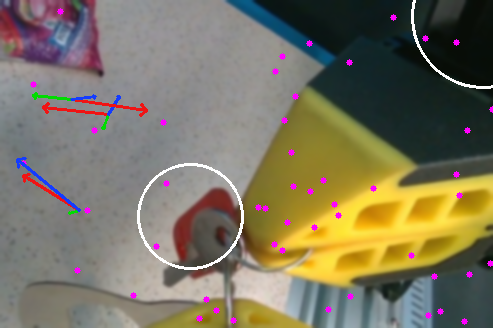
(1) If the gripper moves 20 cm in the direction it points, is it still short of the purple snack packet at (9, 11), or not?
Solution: yes
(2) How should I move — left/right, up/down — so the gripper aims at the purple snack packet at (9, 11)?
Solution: 21.2 cm to the left, then 5.9 cm up
